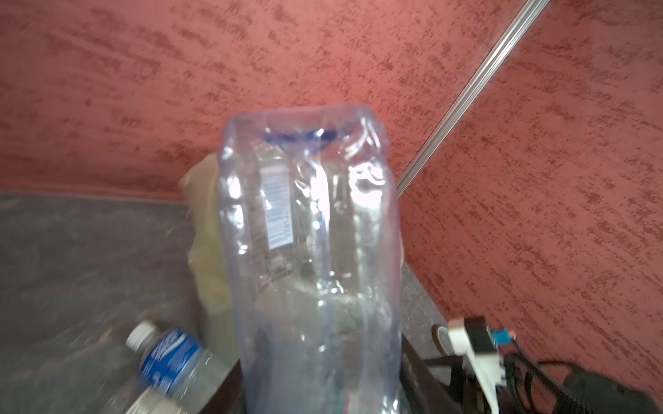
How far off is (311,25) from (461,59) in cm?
47.2

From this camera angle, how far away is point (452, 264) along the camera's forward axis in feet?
2.619

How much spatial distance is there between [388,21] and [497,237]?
621 millimetres

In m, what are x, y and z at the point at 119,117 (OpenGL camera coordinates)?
(-0.386, 0.152, -0.420)

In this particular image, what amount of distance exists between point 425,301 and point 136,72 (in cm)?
88.3

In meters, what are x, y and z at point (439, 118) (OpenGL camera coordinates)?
(0.371, 0.285, -0.802)

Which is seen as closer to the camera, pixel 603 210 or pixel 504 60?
pixel 603 210

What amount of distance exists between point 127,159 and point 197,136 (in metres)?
0.142

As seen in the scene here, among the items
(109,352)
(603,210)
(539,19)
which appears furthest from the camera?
(539,19)

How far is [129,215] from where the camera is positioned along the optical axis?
0.482 metres

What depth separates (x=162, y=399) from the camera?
290 mm

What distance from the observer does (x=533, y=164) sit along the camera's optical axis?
0.639 meters

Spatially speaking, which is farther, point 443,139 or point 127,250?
point 443,139

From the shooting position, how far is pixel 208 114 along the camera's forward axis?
1.566 feet

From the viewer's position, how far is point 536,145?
0.636 metres

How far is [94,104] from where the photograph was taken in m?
0.394

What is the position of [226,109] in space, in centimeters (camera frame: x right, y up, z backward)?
(-22.0, 19.1, -48.4)

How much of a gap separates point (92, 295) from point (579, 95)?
1081 millimetres

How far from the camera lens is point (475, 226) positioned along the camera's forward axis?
74.6 cm

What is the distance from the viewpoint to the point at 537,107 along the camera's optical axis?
0.638 metres

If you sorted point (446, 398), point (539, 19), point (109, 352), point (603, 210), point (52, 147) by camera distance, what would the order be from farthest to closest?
1. point (539, 19)
2. point (603, 210)
3. point (52, 147)
4. point (109, 352)
5. point (446, 398)

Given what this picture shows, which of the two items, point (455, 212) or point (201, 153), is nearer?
point (201, 153)

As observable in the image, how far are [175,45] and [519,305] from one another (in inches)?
38.06
